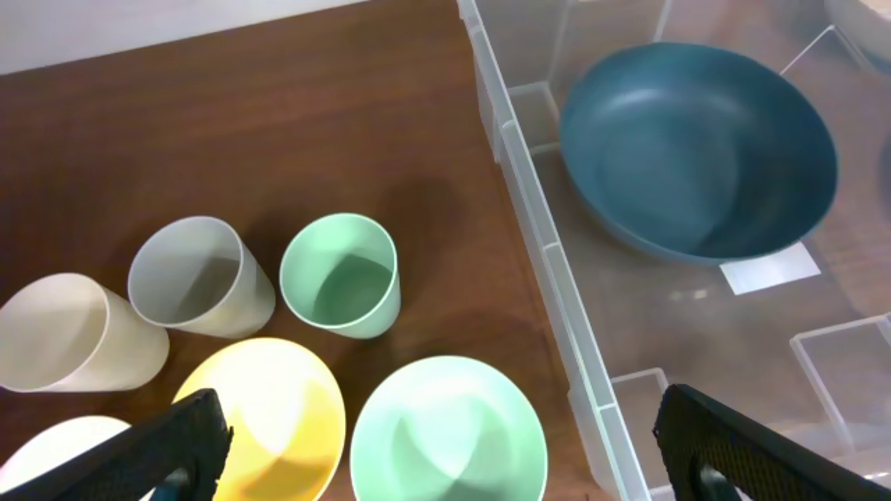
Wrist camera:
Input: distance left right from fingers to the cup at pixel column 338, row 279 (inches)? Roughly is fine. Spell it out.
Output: left three inches
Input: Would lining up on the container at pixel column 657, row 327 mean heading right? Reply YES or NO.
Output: YES
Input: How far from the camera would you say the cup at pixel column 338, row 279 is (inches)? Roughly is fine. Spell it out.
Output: fourteen inches
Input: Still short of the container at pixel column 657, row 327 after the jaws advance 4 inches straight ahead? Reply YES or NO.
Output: YES
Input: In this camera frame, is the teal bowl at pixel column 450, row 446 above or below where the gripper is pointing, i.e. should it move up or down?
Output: down
